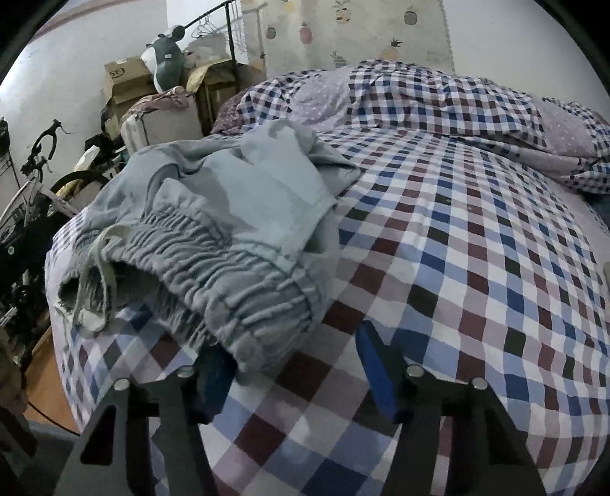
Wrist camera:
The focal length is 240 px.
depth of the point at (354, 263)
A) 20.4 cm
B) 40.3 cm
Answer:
A) 20.4 cm
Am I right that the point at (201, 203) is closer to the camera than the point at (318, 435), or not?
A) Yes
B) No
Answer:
B) No
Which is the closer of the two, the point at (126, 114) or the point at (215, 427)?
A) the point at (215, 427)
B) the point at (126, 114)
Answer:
A) the point at (215, 427)
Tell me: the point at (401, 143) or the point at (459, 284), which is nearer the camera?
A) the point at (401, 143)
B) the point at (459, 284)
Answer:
B) the point at (459, 284)
